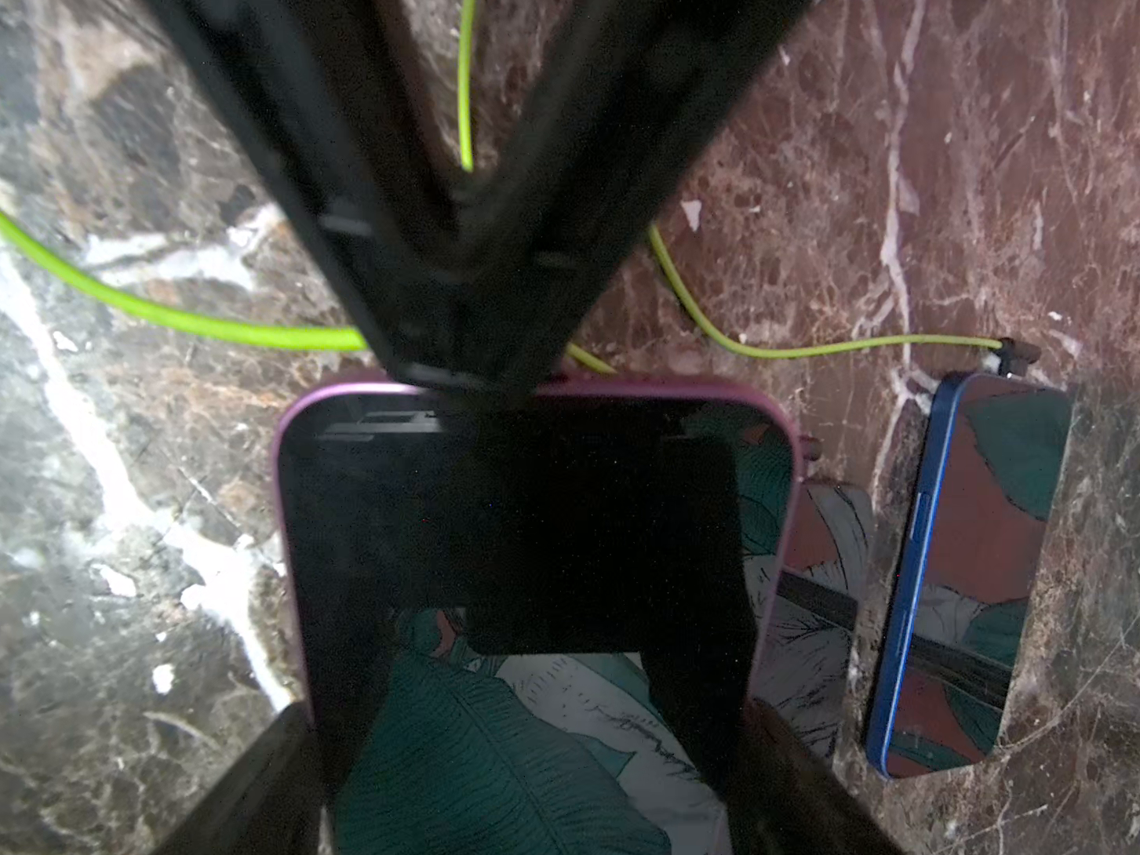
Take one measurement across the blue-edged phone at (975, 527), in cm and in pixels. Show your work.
Physical size ≈ 15.0 cm
Edge pixels: (921, 775), (1009, 373)
Size in the image = sqrt((1009 - 921)^2 + (775 - 373)^2) = 412 px
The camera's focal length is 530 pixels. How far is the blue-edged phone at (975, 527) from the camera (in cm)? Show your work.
Distance from the camera = focal length * physical size / size in the image = 530 * 15.0 / 412 = 19.3 cm
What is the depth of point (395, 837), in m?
0.095
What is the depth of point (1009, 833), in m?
0.257
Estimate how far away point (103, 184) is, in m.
0.106
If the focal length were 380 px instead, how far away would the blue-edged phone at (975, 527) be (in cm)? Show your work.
Distance from the camera = focal length * physical size / size in the image = 380 * 15.0 / 412 = 13.8 cm
